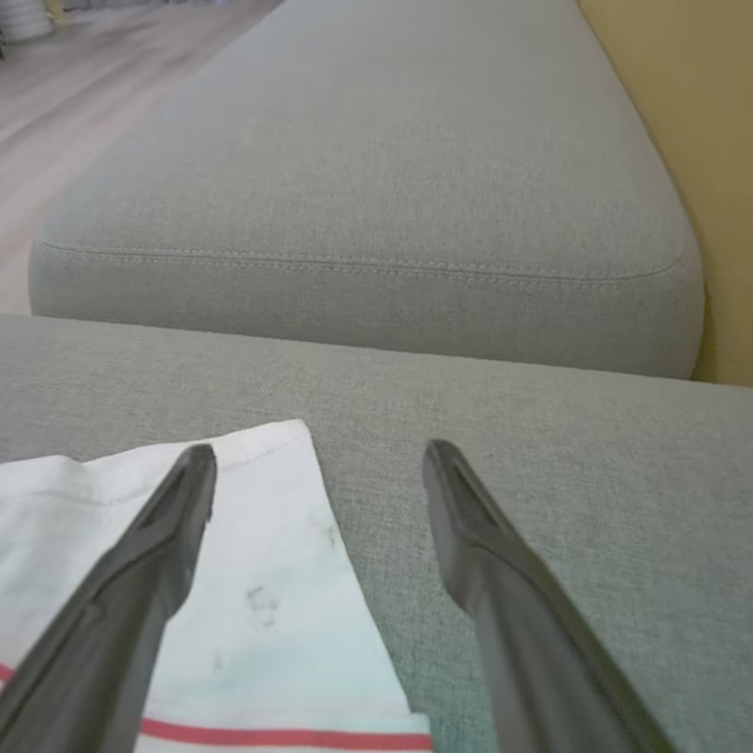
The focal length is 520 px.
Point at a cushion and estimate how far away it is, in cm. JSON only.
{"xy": [387, 189], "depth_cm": 38.4}
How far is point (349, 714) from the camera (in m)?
0.128
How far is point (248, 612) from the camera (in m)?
0.150
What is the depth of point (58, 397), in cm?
23.4
